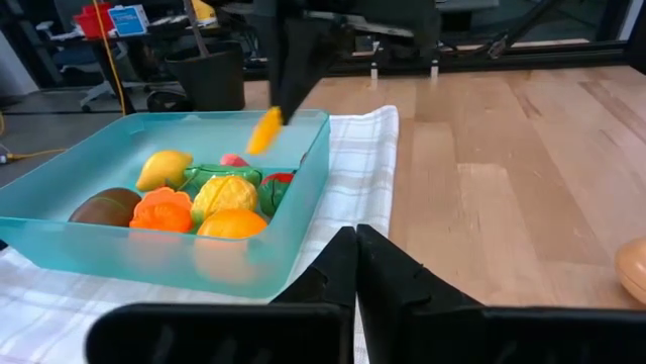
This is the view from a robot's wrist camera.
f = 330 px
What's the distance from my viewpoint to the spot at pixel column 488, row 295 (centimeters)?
21.6cm.
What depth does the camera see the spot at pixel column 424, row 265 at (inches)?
9.6in.
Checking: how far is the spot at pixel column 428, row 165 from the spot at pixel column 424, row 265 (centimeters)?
14.0cm.
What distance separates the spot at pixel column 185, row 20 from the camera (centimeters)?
192.5cm.
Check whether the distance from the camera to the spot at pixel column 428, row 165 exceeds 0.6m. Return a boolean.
False
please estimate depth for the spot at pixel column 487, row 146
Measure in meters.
0.369m.
